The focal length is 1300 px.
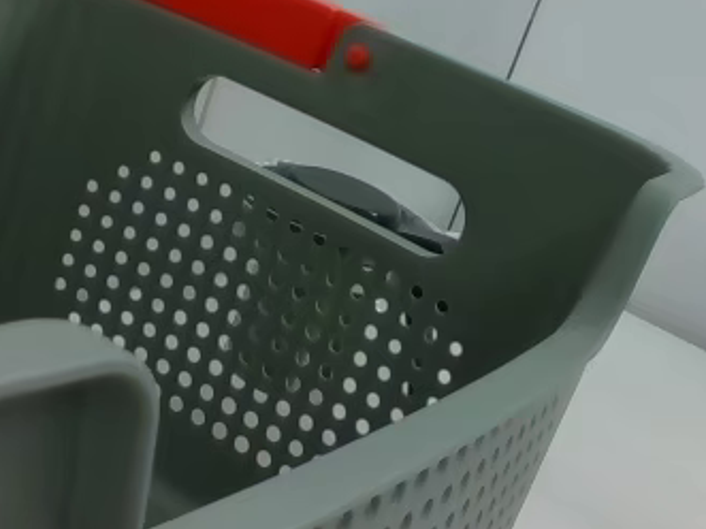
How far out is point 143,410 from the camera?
13.5cm

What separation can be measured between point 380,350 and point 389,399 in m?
0.016

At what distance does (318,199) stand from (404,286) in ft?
0.146

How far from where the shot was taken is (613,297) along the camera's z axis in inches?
12.38

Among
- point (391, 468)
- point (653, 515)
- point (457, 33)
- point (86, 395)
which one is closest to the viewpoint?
point (86, 395)

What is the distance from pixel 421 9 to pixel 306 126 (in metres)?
0.117

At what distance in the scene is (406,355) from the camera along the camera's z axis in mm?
427

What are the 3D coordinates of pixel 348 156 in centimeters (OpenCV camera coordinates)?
(-0.3, -6.7, 80.6)

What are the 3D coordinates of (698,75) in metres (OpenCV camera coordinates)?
(0.241, -0.132, 0.915)

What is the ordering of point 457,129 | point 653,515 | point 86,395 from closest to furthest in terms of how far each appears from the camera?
point 86,395 < point 457,129 < point 653,515

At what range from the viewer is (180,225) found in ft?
1.522

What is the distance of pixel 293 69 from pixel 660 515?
31.0 centimetres

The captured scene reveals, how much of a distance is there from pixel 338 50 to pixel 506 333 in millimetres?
111

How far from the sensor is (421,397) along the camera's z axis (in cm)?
42.5

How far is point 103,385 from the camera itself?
0.130 m

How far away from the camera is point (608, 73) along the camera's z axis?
3.095 ft

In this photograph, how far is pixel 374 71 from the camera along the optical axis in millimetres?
427

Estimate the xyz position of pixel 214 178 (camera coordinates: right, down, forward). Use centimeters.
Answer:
(-4.9, -3.1, 45.8)

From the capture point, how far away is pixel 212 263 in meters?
0.460

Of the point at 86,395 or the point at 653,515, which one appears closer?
the point at 86,395

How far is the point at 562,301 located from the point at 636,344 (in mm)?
494

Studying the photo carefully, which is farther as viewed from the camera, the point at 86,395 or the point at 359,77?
the point at 359,77
